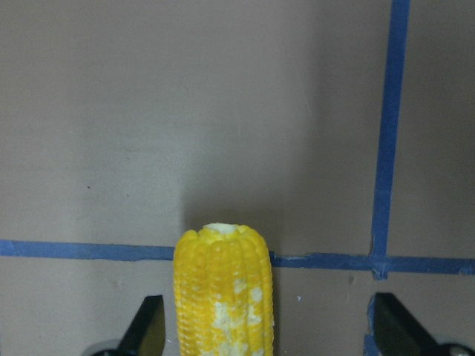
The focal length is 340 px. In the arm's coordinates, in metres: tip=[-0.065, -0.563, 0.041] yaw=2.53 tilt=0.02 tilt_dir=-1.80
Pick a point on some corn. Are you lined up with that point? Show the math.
Corn: pixel (221, 262)
Going straight down, the gripper lands at: (265, 298)
Offset right in the picture ≈ -0.020 m
Offset up in the picture ≈ 0.019 m
Picture right, in the arm's axes = (cos(yaw), sin(yaw)) = (cos(2.53), sin(2.53)) = (-0.819, 0.574)
Picture up, in the arm's axes = (-sin(yaw), cos(yaw)) = (-0.574, -0.819)
Move = offset right × picture right + offset up × picture up = -0.020 × (-0.819, 0.574) + 0.019 × (-0.574, -0.819) = (0.005, -0.027) m
Goal = tip + move = (-0.065, -0.563) + (0.005, -0.027) = (-0.060, -0.590) m
Length of the move = √(0.005² + (-0.027)²) = 0.027 m
Lined up (within 0.02 m)? 0.027 ≥ 0.02, so no
